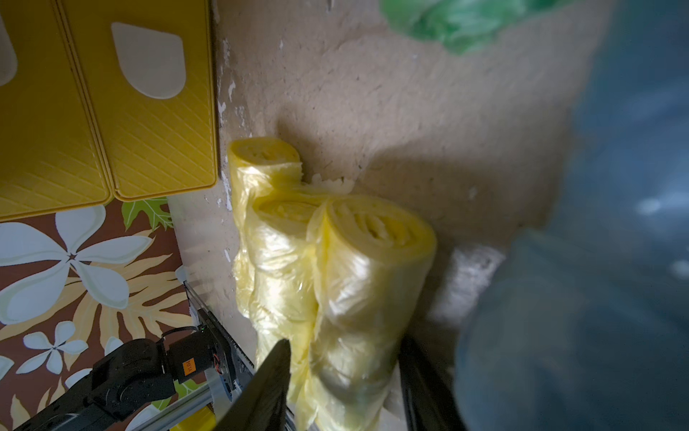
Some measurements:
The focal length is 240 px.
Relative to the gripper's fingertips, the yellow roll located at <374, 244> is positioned 8 mm right, 52 mm up and 8 mm back.
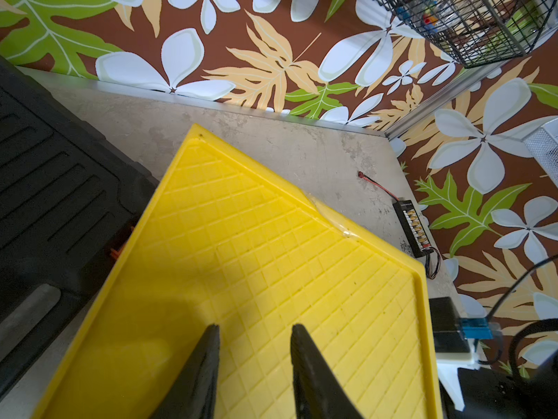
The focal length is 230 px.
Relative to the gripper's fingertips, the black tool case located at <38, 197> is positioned 190 mm left, 3 mm up and 121 mm forward.
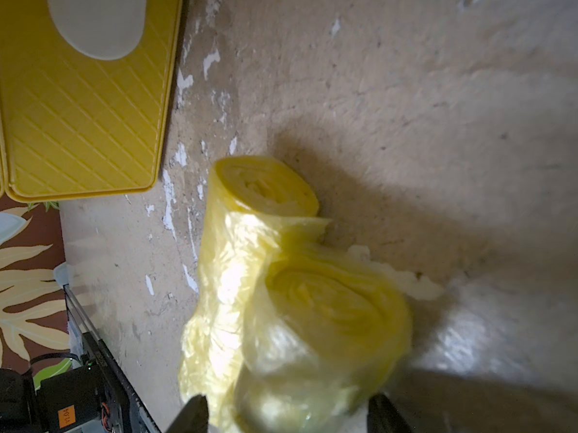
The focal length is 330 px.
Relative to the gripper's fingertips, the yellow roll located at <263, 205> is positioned 7 mm left, 52 mm up and 23 mm forward.
